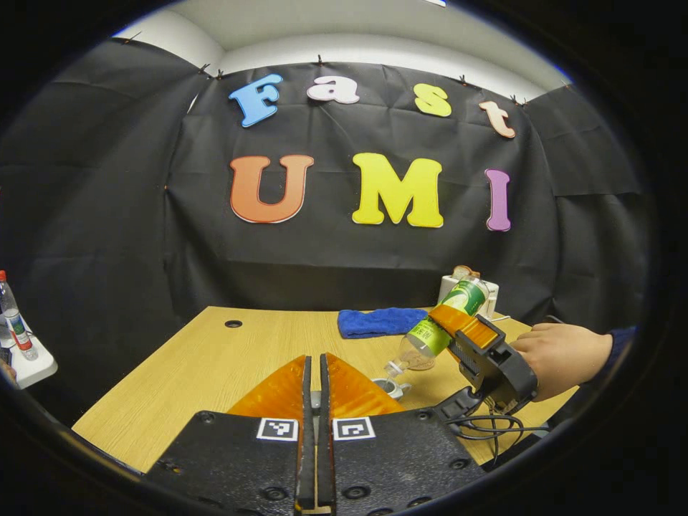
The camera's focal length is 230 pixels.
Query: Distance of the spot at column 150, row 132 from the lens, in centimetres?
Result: About 49.1 cm.
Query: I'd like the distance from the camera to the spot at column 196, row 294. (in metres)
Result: It's about 0.712 m away.
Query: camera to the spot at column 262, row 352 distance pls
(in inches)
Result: Estimated at 17.9 in.
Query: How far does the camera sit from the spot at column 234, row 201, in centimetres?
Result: That's 72.2 cm.
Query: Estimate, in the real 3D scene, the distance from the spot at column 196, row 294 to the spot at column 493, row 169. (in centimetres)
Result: About 134.8 cm, straight-line.
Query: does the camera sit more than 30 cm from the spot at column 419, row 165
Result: yes
